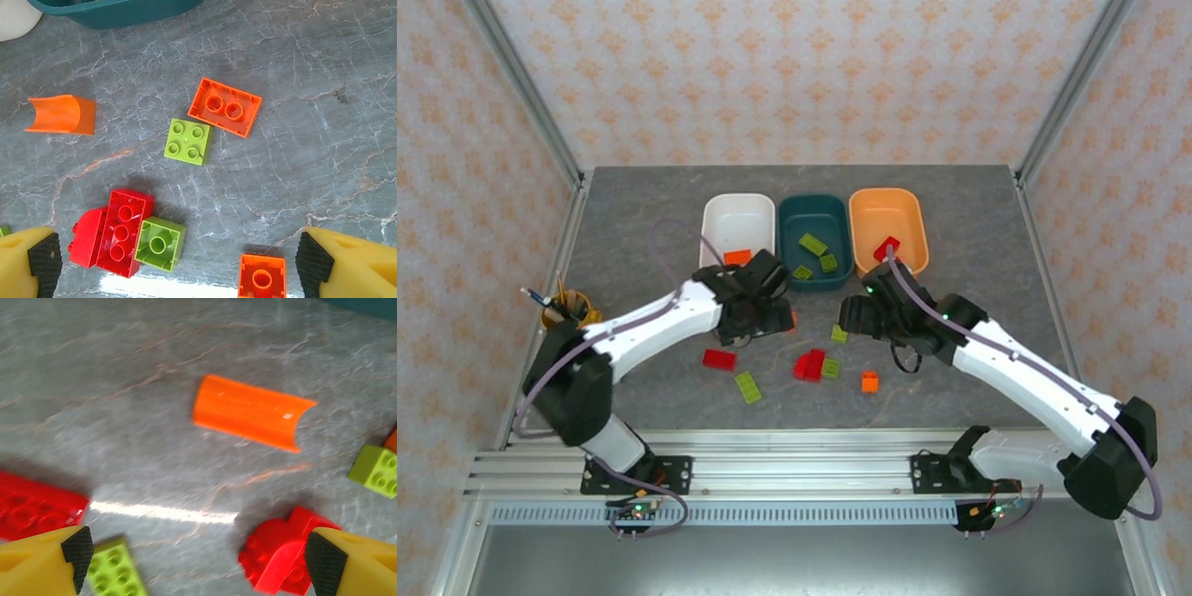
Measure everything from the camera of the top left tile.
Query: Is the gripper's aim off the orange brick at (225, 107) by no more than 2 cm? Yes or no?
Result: no
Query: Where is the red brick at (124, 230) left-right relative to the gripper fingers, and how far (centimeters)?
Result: 4.3 cm to the left
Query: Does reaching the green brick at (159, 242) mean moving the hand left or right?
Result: left
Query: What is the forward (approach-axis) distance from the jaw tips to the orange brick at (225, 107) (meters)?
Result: around 0.147 m
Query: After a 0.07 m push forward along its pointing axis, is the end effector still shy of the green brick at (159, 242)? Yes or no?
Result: yes
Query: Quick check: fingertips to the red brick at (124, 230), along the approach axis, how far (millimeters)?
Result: around 121 mm
